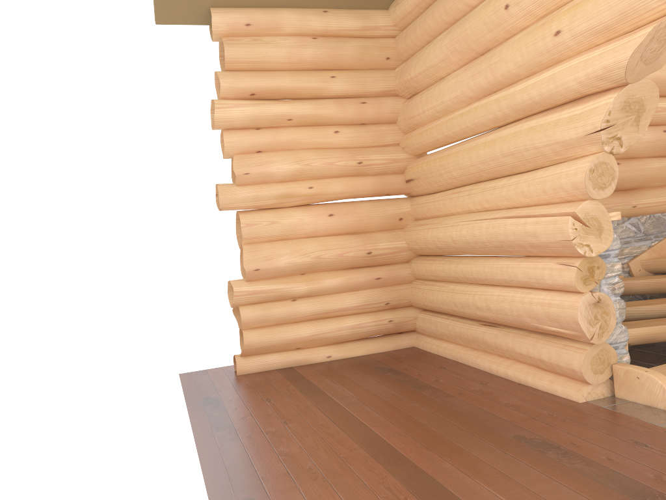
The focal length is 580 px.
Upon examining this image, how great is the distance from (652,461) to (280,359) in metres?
4.40

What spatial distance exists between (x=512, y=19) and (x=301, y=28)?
286 centimetres

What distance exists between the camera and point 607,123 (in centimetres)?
432

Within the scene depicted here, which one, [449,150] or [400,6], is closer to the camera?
[449,150]

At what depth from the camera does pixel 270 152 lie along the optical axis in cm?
707

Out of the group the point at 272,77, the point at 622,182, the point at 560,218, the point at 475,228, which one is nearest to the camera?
the point at 560,218

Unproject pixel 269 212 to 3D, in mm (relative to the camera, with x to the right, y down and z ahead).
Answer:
(-782, -461, 7114)

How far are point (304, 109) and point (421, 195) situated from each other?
1.90 m

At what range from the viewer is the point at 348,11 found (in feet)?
24.0

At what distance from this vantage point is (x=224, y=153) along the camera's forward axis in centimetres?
689

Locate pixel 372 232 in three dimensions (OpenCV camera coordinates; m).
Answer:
(0.51, -0.23, 7.52)

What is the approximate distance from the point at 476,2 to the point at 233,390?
4.73m

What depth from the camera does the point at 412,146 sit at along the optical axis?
286 inches

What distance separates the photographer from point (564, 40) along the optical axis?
14.7 ft

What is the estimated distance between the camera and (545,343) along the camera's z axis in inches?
203

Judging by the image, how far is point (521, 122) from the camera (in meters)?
5.28

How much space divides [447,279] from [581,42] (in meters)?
3.07

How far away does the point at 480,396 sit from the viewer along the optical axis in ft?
16.8

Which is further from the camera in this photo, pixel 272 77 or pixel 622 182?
pixel 272 77

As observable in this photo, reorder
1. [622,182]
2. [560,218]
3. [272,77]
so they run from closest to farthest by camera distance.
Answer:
[560,218], [622,182], [272,77]

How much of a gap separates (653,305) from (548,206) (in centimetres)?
165

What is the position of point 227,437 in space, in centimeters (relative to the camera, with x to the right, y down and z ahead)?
(-86, 153, 469)
